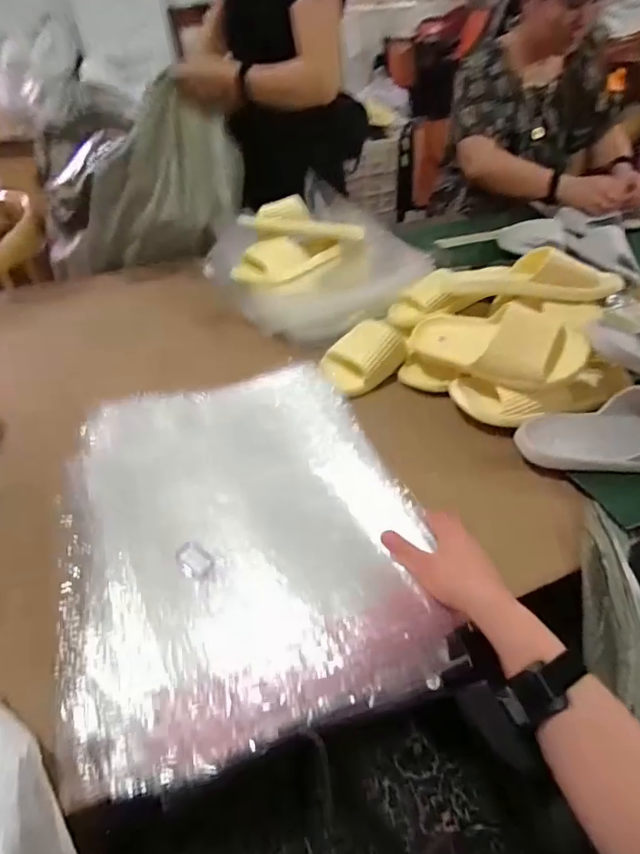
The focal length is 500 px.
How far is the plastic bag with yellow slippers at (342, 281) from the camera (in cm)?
95.3
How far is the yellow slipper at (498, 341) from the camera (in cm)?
71.1
